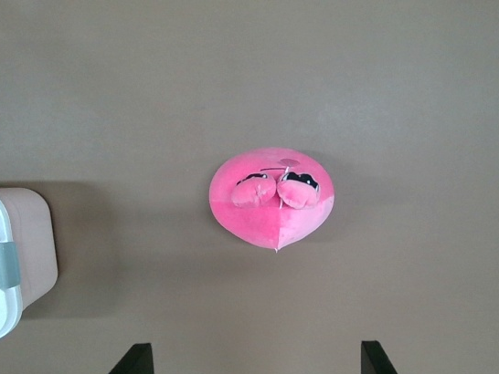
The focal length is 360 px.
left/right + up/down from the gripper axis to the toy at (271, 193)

right by 2 millimetres, then up by 60 millimetres

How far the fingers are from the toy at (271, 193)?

285 millimetres

